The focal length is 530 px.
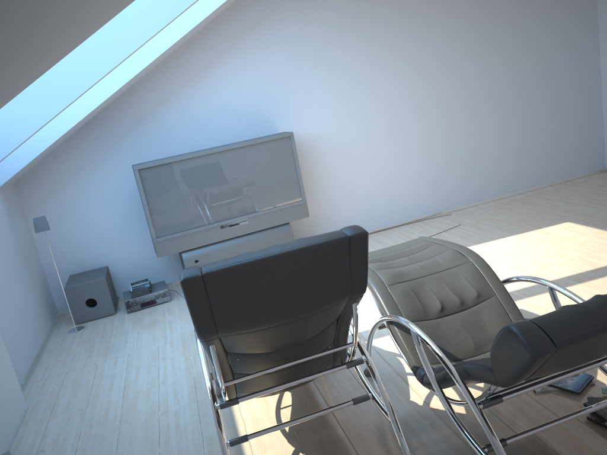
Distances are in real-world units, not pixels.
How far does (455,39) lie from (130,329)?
495cm

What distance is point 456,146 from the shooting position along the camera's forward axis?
6625mm

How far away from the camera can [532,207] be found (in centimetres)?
631

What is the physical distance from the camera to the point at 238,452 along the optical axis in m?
2.87

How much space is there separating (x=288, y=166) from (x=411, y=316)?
3156 mm

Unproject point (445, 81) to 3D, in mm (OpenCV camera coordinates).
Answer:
(1734, -1785, 6422)

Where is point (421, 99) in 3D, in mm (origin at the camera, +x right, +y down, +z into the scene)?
(1437, -1552, 6386)

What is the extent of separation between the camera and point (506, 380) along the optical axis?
1.80 metres

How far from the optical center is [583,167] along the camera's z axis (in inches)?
283

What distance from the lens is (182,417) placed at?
3313mm

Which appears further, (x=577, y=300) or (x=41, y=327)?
(x=41, y=327)

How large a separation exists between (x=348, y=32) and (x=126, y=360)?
421 cm

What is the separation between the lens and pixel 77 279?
17.8ft

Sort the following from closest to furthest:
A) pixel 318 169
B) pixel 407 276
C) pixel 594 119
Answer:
pixel 407 276
pixel 318 169
pixel 594 119

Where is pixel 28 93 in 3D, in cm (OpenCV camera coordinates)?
(-179, -87, 343)

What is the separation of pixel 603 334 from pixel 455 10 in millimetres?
5549

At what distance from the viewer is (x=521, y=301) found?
13.0ft

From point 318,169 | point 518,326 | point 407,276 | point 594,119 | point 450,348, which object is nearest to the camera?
point 518,326

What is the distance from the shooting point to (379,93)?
245 inches

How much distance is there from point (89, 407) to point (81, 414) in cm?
7

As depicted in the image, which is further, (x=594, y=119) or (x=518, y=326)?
(x=594, y=119)

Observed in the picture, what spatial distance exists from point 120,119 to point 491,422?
4574mm

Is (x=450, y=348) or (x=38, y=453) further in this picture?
(x=38, y=453)
